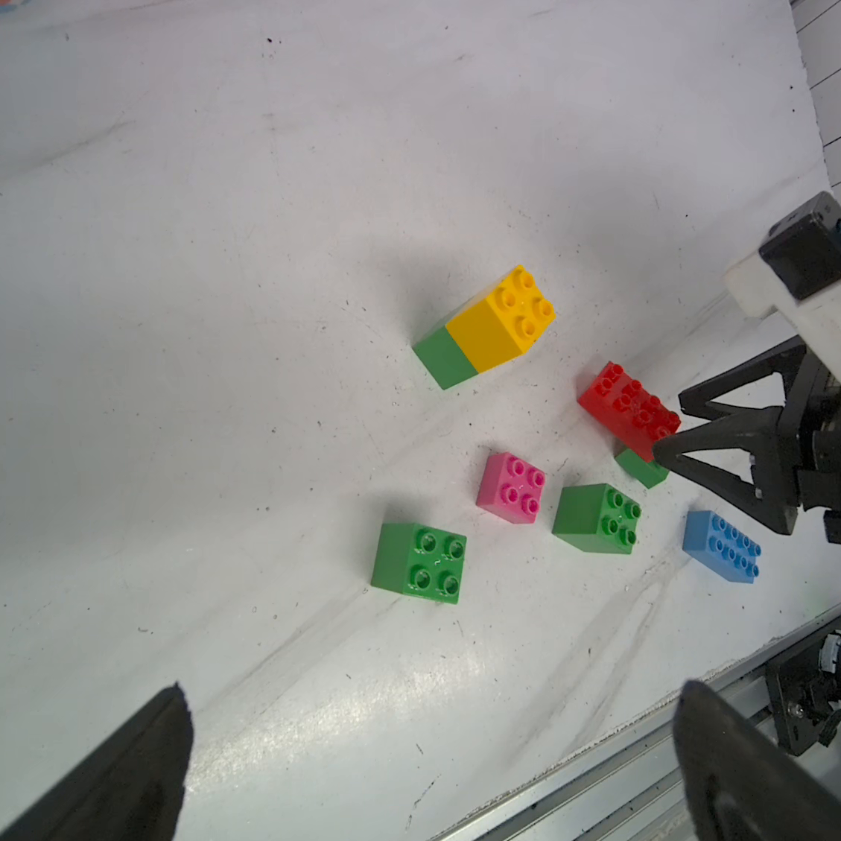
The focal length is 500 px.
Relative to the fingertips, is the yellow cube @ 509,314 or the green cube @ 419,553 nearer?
the green cube
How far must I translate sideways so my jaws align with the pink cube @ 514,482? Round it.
6 cm right
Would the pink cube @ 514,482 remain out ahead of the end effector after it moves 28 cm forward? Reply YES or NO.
NO
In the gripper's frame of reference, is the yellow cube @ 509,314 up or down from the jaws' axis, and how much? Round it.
2 cm up
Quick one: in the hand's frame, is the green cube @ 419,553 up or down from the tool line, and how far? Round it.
7 cm down
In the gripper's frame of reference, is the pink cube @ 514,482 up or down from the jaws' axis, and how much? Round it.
8 cm down
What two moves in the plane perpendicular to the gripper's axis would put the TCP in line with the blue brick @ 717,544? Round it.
23 cm right; 16 cm down
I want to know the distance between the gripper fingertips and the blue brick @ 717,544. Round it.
roughly 36 cm
